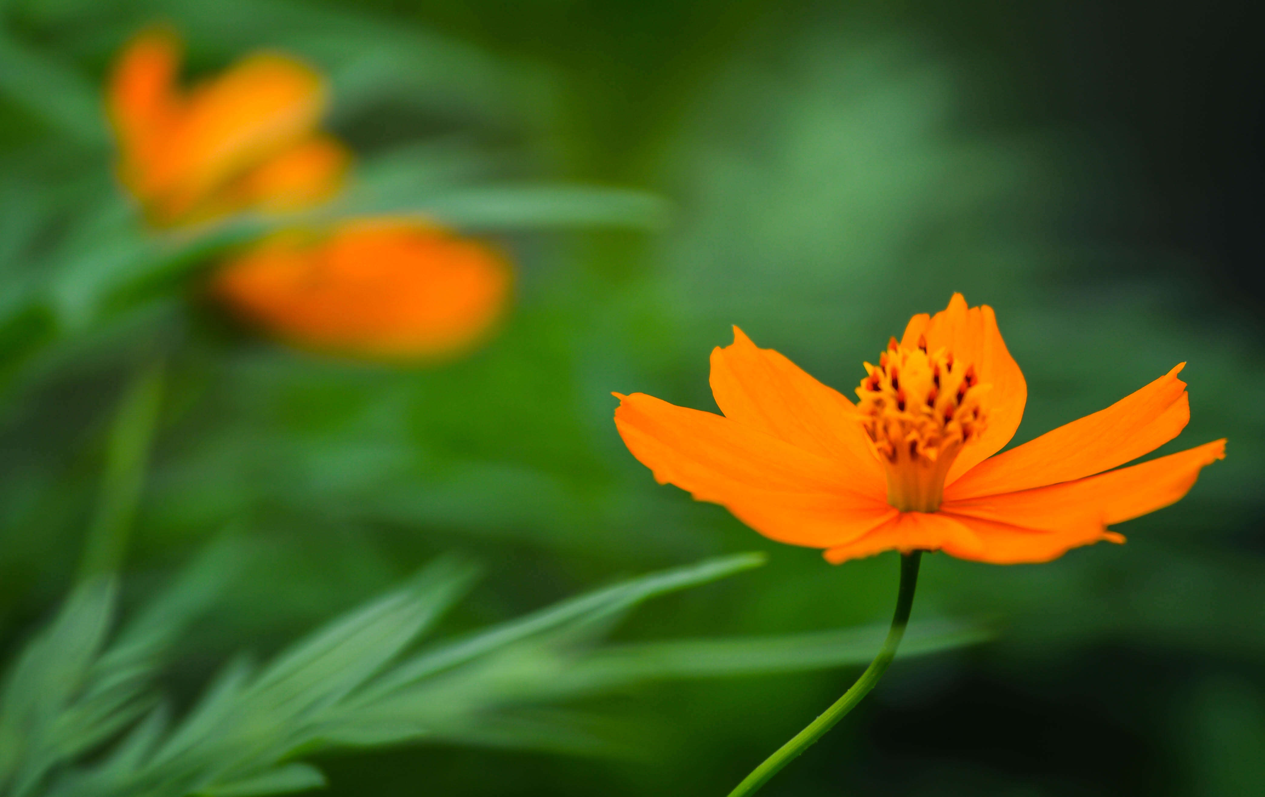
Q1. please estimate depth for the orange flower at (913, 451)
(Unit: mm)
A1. Roughly 124 mm.

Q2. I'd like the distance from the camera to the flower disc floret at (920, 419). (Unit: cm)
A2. Roughly 12.5 cm.

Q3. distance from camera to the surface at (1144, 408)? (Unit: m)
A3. Roughly 0.117 m.

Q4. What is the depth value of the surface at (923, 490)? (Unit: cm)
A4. Roughly 12.3 cm.

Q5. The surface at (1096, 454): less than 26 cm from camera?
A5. Yes.

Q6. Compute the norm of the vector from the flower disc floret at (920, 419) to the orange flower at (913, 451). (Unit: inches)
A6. Roughly 0.1 in.

